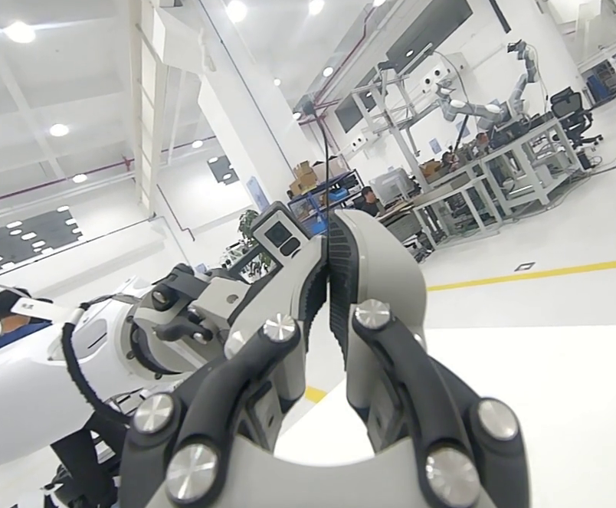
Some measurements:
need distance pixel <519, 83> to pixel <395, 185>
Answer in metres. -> It's about 1.863 m.
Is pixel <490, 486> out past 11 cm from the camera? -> No.
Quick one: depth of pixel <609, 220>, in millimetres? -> 2388 mm from the camera.
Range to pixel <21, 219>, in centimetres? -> Close to 611.4 cm.
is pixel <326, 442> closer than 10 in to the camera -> No.
